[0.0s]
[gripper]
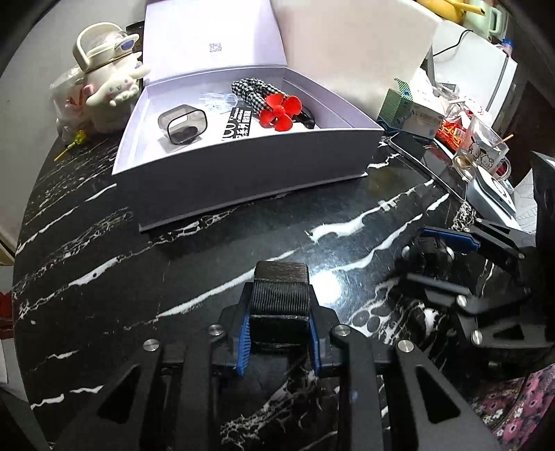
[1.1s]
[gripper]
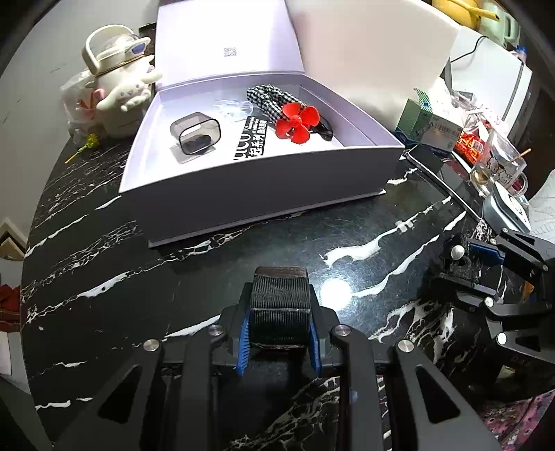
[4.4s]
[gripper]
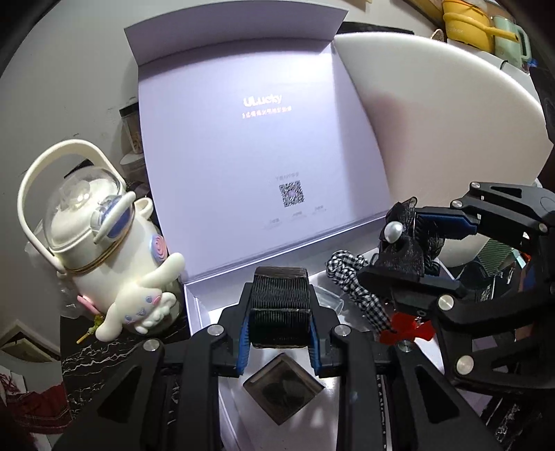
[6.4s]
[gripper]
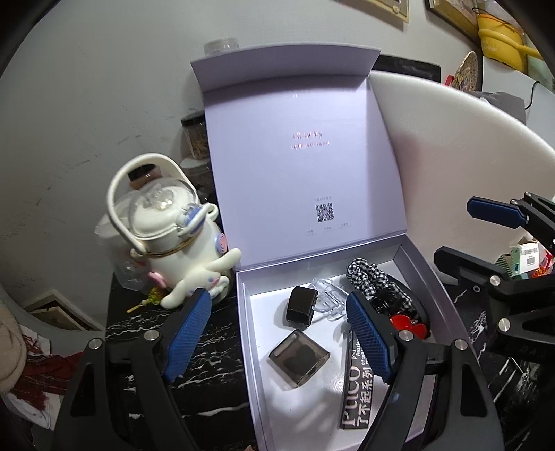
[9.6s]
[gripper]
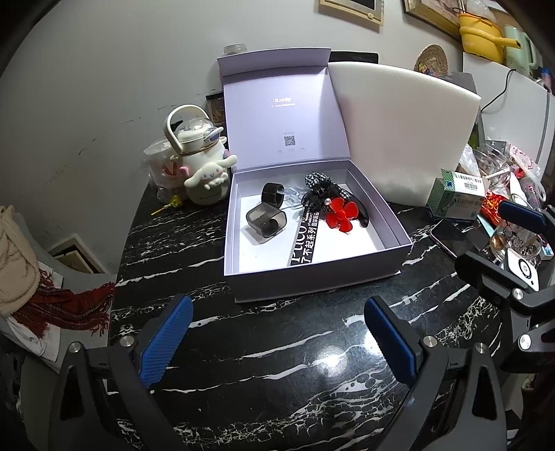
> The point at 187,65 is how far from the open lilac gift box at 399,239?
62.0 cm
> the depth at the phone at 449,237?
27.5 cm
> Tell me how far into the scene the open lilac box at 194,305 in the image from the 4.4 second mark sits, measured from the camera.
16.4 cm
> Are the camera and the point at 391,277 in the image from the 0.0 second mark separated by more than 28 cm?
no
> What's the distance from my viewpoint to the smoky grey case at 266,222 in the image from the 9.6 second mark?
30.5 cm
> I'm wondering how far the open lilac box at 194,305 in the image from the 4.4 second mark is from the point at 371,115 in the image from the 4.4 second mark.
25.6 cm
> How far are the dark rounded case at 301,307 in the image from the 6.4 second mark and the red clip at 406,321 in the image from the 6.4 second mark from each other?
11.7 cm
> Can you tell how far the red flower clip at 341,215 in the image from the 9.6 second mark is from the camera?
31.3 cm
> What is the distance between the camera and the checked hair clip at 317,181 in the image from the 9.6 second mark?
35.6 cm
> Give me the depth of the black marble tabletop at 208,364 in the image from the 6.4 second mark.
21.2 cm
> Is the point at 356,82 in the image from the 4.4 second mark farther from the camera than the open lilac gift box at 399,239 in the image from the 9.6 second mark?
no
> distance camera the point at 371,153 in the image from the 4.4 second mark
19.4 cm
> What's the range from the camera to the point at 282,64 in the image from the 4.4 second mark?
16.4 cm
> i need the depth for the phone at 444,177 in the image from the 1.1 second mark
22.4 cm
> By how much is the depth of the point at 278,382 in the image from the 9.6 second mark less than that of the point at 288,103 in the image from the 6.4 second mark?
3.5 cm
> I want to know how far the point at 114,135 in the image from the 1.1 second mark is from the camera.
22.5 cm
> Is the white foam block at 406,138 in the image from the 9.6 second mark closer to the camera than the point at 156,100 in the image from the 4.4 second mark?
no
